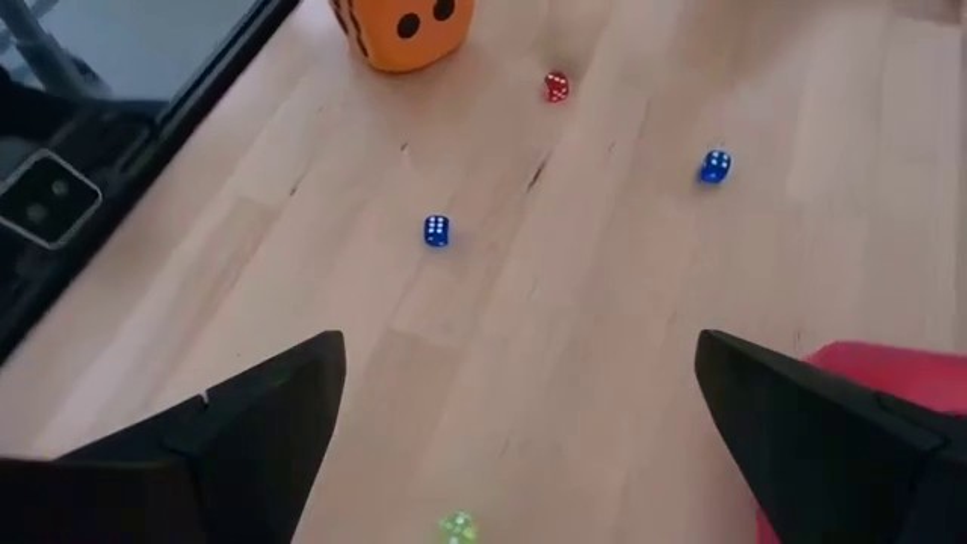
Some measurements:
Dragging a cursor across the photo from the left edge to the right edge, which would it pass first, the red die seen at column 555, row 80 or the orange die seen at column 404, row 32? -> The orange die.
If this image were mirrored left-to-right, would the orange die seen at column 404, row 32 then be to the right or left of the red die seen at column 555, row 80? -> Right.
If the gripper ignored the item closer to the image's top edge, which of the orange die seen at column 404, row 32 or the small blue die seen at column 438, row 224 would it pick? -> The small blue die.
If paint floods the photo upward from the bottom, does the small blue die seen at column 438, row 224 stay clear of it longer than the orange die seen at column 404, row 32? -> No.
